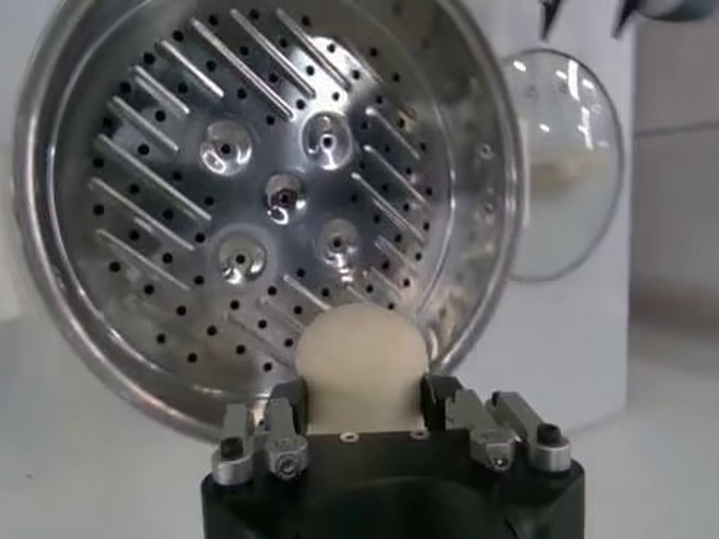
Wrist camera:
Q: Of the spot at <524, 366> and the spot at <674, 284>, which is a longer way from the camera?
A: spot at <674, 284>
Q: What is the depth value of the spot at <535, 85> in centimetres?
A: 59.0
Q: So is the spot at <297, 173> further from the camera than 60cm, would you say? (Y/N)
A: N
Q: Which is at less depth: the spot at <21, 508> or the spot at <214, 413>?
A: spot at <214, 413>
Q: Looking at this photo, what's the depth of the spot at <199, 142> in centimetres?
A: 30.6
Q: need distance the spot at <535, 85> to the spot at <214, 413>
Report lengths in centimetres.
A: 53.1
